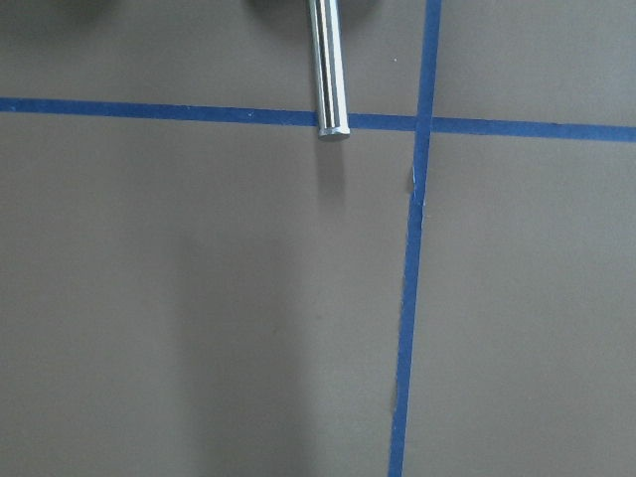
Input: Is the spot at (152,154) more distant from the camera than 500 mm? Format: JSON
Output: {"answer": false}
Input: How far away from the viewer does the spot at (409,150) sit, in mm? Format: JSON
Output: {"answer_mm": 313}
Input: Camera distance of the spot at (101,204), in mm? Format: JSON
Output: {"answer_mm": 328}
